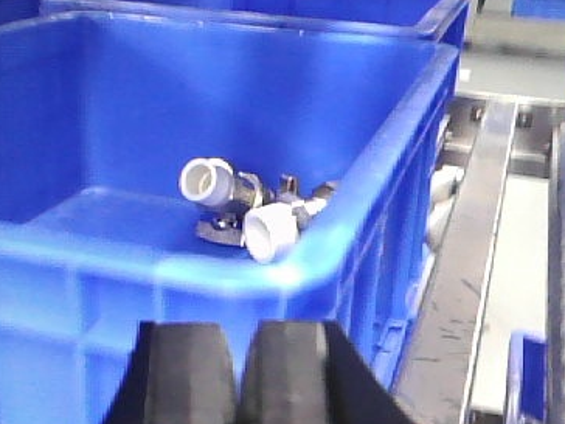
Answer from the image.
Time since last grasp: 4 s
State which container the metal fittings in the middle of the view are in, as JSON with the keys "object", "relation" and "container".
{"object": "metal fittings", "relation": "in", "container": "blue plastic bin"}

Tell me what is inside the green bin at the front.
The bin is blue; it holds white-capped metal fittings.

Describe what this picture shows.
A dark two-fingered gripper is in front of a blue plastic bin holding a few metal fittings with white caps, with a metal frame to the right.

Kindly provide the distance between the surface at [149, 184] and the surface at [261, 199]. I need it in cm. Digits only.
12

What's the z-distance of the surface at [547, 375] from the camera in cm? Digits only.
49

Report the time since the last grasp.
The last grasp was 4 seconds ago.

How much distance separates the camera from the valve at pixel [246, 215] in cm? Digits only.
59

